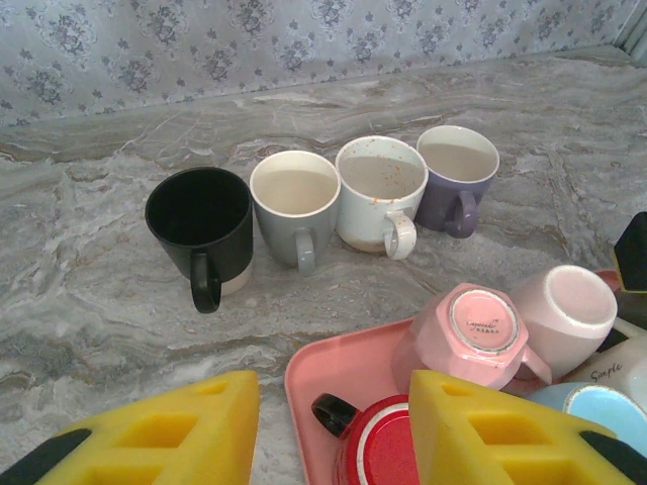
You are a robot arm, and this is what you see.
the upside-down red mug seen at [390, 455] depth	0.24 metres.
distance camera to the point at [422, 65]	0.68 metres.
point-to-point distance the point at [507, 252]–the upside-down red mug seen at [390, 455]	0.28 metres.
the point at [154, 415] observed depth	0.07 metres.
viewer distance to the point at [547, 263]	0.44 metres.
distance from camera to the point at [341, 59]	0.63 metres.
